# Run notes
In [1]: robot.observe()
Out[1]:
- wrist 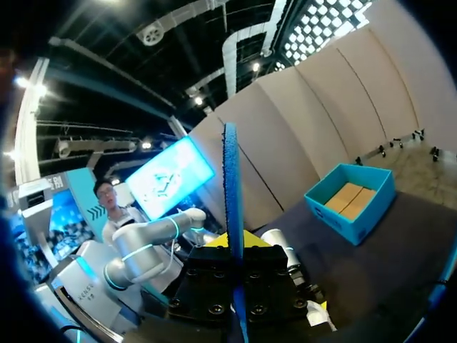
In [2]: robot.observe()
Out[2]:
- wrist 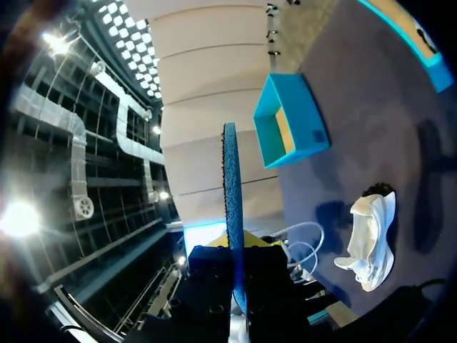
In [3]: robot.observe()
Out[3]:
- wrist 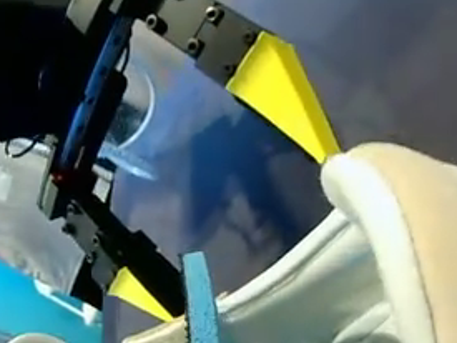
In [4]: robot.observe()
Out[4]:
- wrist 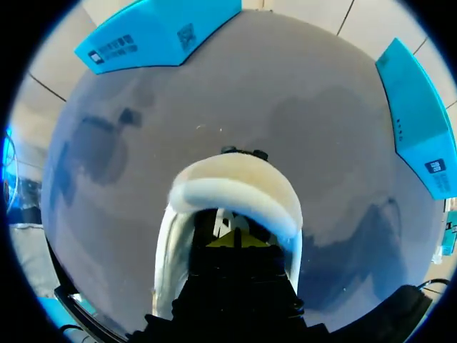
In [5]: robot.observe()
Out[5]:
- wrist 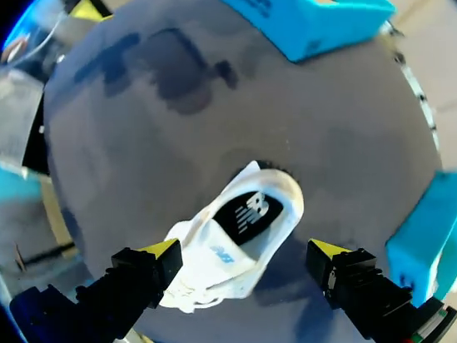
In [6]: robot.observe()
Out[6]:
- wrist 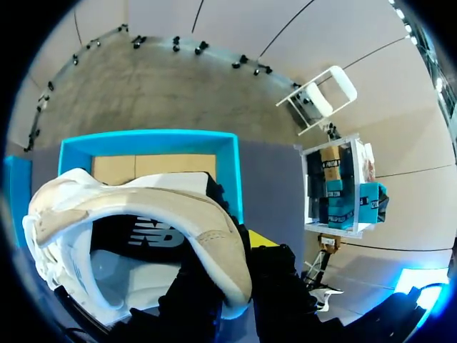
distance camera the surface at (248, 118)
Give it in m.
1.38 m
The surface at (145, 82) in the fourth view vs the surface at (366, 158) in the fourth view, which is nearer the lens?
The surface at (366, 158) in the fourth view
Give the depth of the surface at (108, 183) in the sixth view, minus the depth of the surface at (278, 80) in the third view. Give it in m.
0.18 m
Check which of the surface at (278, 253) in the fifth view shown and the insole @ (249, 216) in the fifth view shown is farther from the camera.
The surface at (278, 253) in the fifth view shown
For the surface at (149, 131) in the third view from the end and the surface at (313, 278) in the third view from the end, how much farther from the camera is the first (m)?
0.03 m
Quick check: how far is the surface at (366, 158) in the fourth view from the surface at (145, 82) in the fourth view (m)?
0.37 m
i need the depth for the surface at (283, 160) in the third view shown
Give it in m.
0.29 m
